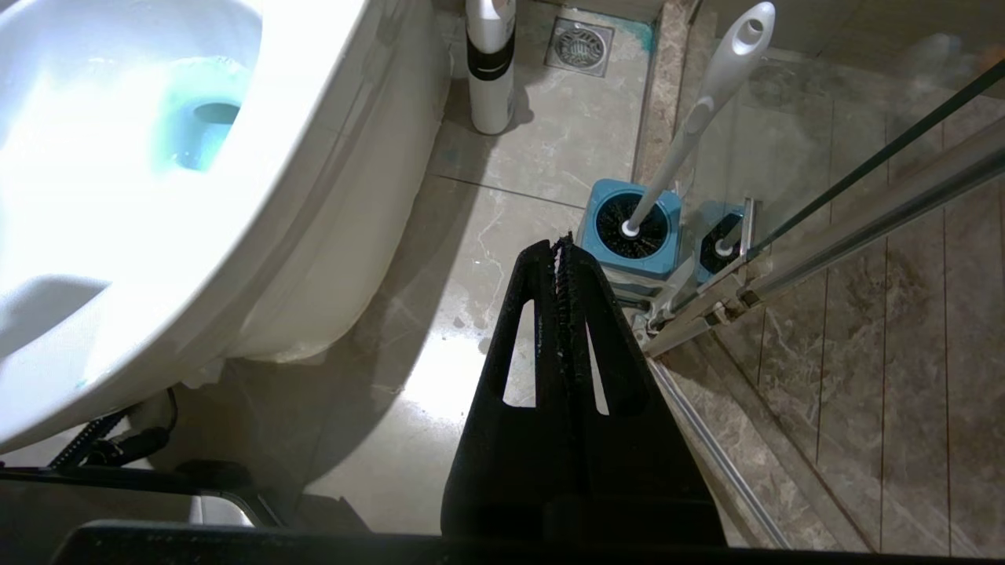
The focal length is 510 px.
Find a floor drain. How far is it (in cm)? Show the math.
Position in the image: (580, 42)
Endpoints: (549, 40), (609, 53)
Apparent span = √((609 − 549)² + (53 − 40)²) = 61 px
Actual span ≈ 9.9 cm
Depth = focal length × actual span ÷ apparent span = 510 × 9.9 ÷ 61 = 82.8 cm
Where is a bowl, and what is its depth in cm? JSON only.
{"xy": [314, 158], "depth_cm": 33.5}
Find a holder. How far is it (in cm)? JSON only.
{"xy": [632, 228], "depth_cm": 53.8}
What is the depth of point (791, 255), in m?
0.308
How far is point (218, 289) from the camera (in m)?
0.295
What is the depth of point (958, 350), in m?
0.676
